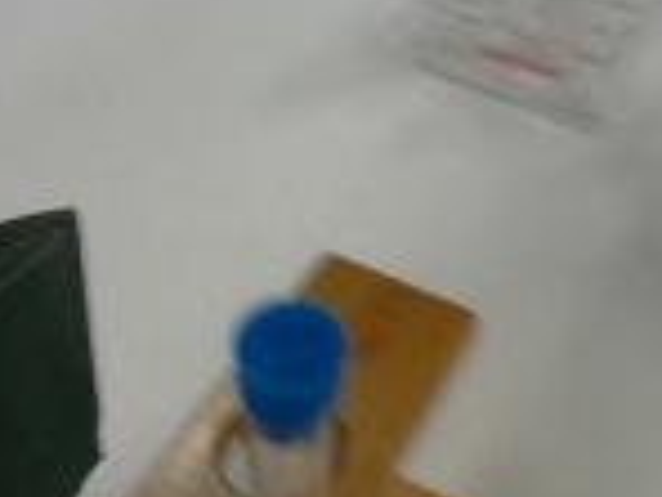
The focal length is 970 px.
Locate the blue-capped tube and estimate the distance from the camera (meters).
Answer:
[288,405], 0.139 meters

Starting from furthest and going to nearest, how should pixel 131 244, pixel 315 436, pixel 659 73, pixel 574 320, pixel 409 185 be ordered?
1. pixel 659 73
2. pixel 409 185
3. pixel 131 244
4. pixel 574 320
5. pixel 315 436

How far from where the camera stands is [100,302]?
0.308m

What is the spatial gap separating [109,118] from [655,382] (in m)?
0.217

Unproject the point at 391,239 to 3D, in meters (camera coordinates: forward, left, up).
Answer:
(0.330, -0.021, 0.003)

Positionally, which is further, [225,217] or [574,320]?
[225,217]

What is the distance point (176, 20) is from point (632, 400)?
250 mm

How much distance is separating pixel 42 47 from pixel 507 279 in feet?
0.698

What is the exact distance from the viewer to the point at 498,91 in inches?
15.25

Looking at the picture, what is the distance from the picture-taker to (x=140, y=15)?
0.422 metres

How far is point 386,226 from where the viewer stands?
33.5 cm

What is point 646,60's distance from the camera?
1.349 feet

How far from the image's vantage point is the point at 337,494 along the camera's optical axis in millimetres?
165

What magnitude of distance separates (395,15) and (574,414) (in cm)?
21.8

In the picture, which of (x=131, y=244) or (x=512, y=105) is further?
(x=512, y=105)

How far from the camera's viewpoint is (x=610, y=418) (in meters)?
0.278

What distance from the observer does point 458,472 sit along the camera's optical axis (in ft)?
0.875

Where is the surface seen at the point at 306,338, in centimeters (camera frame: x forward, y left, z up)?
(14.2, 0.3, -1.3)
